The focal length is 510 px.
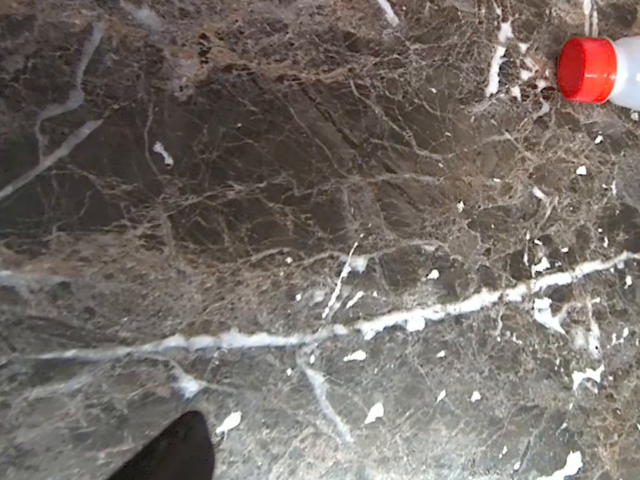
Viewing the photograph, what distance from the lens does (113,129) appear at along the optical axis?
0.210 m

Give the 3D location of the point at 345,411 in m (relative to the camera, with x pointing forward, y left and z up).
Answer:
(0.223, -0.013, -0.063)

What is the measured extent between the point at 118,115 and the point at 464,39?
14.7 centimetres

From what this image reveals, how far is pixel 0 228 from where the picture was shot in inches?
8.12

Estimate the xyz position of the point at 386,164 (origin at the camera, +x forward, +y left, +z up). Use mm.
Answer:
(224, -29, 31)

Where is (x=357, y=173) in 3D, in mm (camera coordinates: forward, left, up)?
(223, -16, 27)

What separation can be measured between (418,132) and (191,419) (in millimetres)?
155

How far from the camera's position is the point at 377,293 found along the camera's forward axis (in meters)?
0.225

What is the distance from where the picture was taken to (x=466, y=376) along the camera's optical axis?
23.0 cm

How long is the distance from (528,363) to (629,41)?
0.154m

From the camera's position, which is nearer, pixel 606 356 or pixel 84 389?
pixel 84 389

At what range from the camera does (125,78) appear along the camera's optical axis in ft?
0.689

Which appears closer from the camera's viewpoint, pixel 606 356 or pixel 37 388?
pixel 37 388

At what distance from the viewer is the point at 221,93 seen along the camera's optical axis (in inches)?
8.45

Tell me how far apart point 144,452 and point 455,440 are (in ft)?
0.544

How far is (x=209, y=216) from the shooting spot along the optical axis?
21.5 centimetres

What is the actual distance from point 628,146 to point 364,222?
15.2cm

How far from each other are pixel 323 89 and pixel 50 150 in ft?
0.319

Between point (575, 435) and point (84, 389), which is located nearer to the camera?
point (84, 389)

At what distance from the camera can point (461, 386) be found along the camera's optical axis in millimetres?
230

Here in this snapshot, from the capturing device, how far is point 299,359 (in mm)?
221
